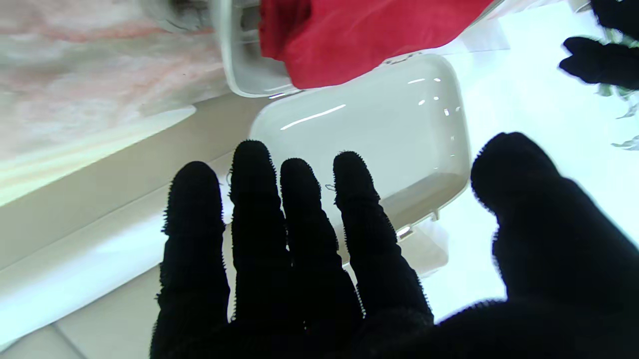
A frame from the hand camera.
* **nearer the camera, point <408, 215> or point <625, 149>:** Point <408, 215>
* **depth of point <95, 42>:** 0.20 meters
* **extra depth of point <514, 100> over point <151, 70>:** 0.34 meters
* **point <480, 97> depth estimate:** 0.57 meters
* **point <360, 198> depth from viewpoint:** 0.12 meters
